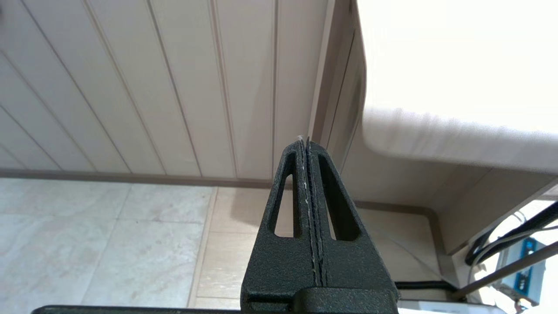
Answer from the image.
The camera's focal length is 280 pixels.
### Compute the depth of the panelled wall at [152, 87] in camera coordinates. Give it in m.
0.739m

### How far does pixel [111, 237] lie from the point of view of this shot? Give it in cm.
96.2cm

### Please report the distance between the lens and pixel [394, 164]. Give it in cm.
82.6cm

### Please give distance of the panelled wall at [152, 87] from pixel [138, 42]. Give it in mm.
128mm

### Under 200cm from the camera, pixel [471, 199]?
yes

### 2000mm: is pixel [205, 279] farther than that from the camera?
no

